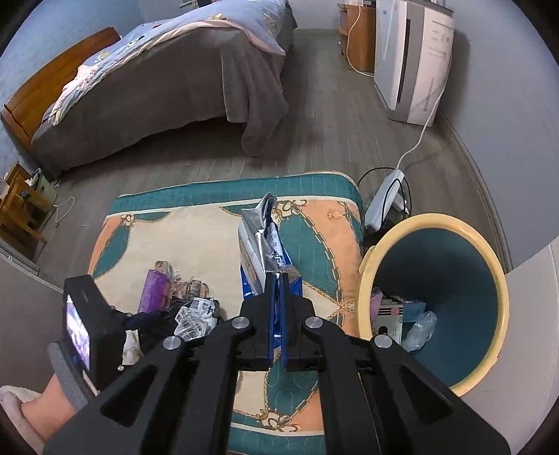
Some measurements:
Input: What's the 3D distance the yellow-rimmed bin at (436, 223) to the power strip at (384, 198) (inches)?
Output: 10.5 in
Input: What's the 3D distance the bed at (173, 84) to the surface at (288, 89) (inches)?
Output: 26.1 in
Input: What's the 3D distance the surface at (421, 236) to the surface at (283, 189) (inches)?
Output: 9.0 in
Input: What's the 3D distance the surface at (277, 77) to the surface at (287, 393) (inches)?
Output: 38.2 in
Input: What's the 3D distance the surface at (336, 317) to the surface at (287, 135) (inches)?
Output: 28.6 in
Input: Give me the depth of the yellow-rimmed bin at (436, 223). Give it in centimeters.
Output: 25.8 cm
